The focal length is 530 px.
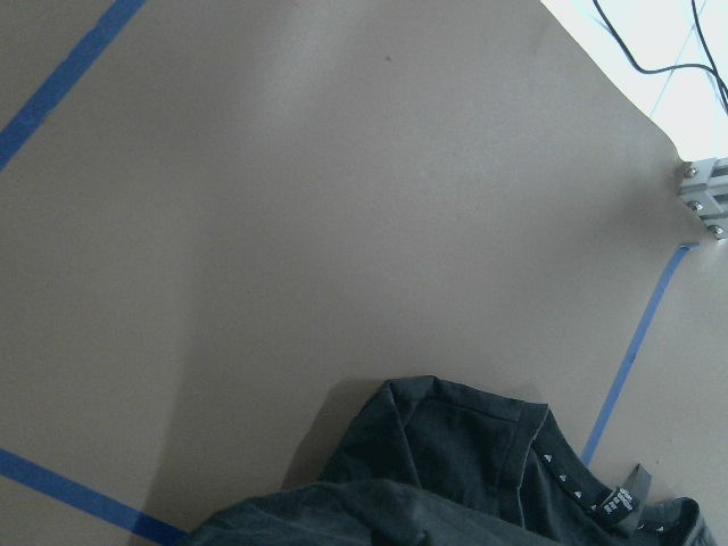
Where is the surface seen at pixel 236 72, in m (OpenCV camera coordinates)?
(-0.067, -0.107, 0.278)

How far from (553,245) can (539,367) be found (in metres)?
0.085

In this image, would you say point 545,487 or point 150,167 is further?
point 545,487

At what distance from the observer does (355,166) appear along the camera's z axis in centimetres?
30.5

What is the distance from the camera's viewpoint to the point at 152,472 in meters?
0.257

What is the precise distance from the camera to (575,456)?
36.9cm

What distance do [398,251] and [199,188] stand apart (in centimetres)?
11.8

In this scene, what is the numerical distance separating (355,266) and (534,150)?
0.156m

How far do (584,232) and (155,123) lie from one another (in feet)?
0.945

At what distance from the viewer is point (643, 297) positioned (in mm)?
403

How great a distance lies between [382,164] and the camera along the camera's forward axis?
1.025 ft

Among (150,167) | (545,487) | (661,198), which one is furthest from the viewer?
(661,198)

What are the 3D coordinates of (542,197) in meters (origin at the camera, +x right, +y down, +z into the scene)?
(0.121, -0.054, 0.362)

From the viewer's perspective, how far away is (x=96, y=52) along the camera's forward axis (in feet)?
0.820

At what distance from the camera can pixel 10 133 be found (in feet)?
0.771

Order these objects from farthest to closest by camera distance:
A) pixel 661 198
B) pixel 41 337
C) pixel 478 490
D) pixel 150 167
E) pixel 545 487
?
pixel 661 198 > pixel 545 487 > pixel 478 490 > pixel 150 167 > pixel 41 337

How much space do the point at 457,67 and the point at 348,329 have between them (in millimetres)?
180

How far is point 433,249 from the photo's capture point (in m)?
0.326

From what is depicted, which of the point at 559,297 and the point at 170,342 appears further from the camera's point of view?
the point at 559,297

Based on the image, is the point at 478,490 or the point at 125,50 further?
the point at 478,490

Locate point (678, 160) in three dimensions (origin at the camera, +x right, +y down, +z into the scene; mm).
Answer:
(251, -92, 421)

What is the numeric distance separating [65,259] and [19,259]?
1.8cm

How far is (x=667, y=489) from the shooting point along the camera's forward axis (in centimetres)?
41.3
